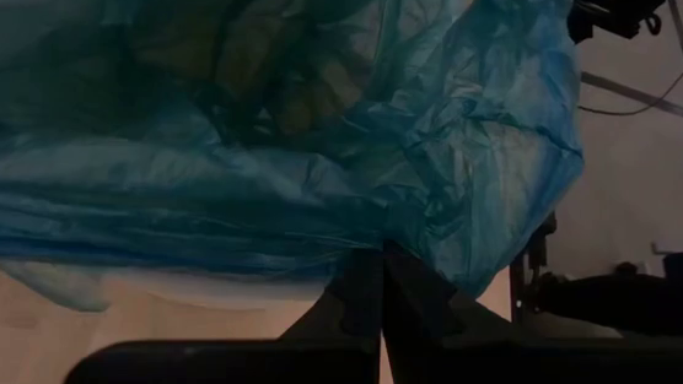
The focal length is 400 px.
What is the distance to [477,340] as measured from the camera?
0.186 feet

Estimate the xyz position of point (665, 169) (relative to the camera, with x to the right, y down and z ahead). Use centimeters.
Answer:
(153.2, -10.4, 184.0)

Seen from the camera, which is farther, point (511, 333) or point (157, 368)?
point (511, 333)

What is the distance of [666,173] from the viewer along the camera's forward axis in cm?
183.2

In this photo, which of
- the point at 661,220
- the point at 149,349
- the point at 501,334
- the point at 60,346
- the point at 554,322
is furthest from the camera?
the point at 661,220

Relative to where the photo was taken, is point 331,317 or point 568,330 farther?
point 568,330

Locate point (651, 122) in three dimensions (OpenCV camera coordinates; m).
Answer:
(1.554, -0.350, 1.947)

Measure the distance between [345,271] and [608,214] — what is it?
1905 mm

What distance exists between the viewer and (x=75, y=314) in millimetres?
342

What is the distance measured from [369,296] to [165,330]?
34.4cm

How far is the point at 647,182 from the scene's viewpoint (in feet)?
5.813

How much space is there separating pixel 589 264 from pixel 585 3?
113.8cm

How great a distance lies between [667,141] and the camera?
6.319ft

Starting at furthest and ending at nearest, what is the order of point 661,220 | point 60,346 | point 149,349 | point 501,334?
point 661,220
point 60,346
point 501,334
point 149,349

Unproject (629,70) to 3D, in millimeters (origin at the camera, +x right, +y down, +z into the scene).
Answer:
(1519, -641, 2049)

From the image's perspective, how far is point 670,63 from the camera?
219.1 centimetres

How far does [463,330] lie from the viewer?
60mm

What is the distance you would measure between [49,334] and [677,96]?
2.774m

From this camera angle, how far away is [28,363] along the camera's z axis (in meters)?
0.322

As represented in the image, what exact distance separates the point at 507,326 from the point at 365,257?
0.126 ft

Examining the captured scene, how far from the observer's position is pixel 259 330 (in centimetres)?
38.0

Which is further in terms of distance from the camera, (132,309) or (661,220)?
(661,220)

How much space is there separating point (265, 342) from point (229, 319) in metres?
0.369
